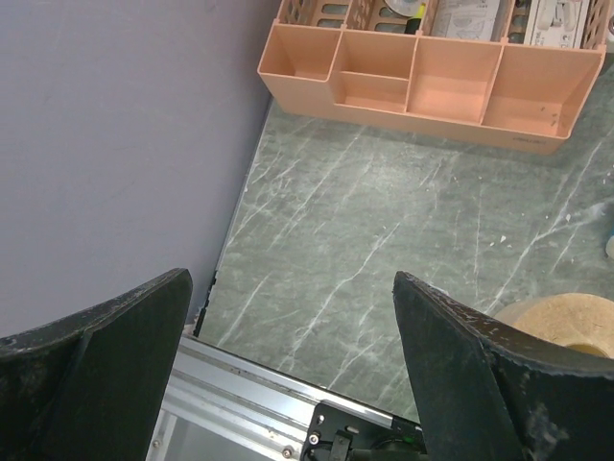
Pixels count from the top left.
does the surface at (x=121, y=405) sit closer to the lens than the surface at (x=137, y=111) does Yes.
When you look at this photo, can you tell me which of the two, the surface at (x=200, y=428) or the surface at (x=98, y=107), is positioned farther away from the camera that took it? Of the surface at (x=200, y=428) and the surface at (x=98, y=107), the one sitting further away is the surface at (x=200, y=428).
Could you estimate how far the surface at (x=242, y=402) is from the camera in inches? The surface at (x=242, y=402) sits 17.1in from the camera.
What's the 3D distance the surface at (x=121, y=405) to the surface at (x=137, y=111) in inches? Measured point to point, the surface at (x=121, y=405) and the surface at (x=137, y=111) are 11.3in apart.
